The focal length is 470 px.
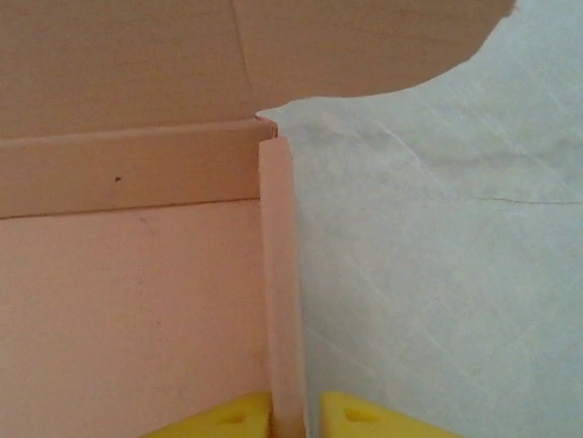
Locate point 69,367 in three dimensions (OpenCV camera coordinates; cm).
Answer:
(-6.0, 4.0, 12.3)

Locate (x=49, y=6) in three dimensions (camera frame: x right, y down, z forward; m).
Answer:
(-0.034, -0.029, 0.065)

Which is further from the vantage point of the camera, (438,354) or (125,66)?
(438,354)

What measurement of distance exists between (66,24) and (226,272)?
7.5 cm

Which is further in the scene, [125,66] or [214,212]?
[214,212]

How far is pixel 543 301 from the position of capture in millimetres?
123

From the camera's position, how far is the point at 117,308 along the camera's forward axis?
12.6 cm

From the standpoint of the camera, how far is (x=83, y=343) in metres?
0.124

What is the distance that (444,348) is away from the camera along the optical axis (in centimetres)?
12.1

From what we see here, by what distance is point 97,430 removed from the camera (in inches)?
4.66

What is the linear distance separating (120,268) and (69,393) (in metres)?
0.036

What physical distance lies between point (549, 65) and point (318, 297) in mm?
98

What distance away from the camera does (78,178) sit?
112 mm

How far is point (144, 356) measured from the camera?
0.403ft

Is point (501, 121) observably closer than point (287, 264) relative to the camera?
No

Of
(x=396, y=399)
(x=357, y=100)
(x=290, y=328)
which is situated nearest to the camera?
(x=290, y=328)

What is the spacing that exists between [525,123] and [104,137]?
114 millimetres

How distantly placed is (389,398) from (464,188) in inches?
2.41

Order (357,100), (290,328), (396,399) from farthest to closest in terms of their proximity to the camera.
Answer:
1. (357,100)
2. (396,399)
3. (290,328)

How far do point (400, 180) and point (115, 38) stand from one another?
0.086 meters

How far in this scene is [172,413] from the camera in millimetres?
119

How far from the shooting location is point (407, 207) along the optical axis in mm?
131

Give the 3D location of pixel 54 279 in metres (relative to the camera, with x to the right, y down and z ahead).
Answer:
(-0.067, 0.017, 0.129)
